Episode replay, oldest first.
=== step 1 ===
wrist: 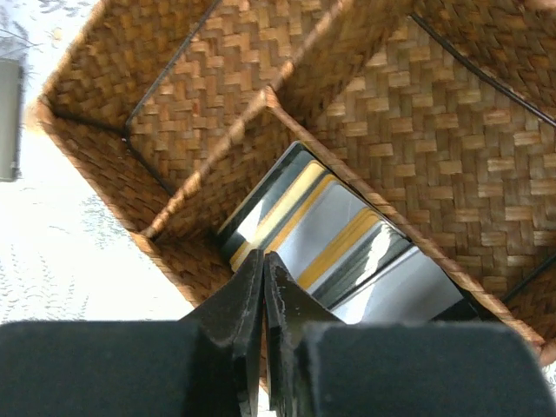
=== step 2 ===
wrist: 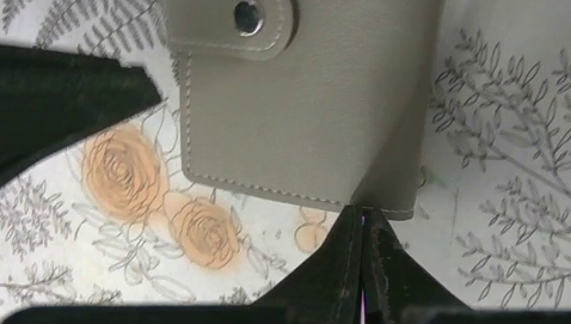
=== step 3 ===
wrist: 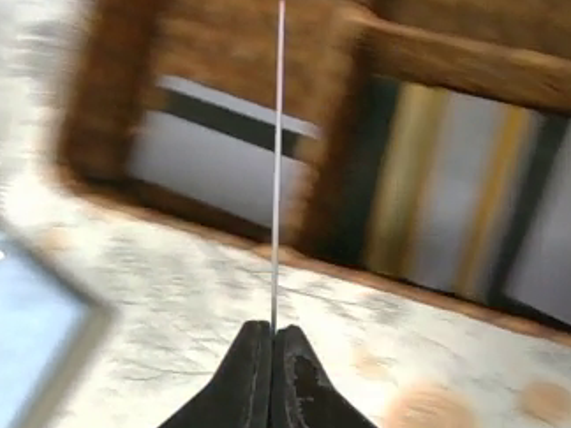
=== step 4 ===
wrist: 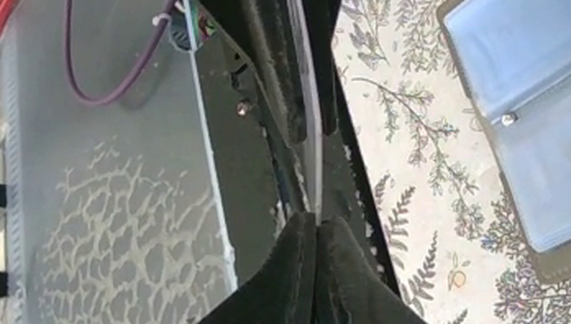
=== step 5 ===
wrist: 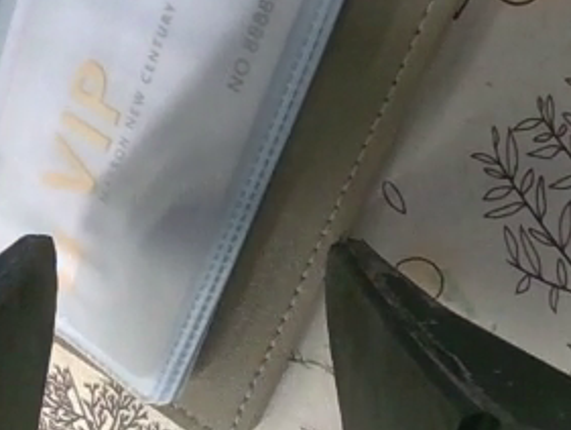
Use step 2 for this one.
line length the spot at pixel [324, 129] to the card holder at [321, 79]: 1.4 centimetres
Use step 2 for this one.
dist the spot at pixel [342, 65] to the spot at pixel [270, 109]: 2.4 centimetres
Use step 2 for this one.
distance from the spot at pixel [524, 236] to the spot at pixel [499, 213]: 1.0 centimetres
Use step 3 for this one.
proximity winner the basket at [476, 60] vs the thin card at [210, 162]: the basket
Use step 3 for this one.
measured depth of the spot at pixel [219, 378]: 11.0 centimetres
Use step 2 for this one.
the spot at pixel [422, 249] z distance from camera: 15.9 centimetres
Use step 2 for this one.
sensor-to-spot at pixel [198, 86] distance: 15.3 centimetres
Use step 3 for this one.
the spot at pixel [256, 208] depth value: 37.2 centimetres
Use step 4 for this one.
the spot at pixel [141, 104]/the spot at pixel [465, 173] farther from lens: the spot at pixel [141, 104]
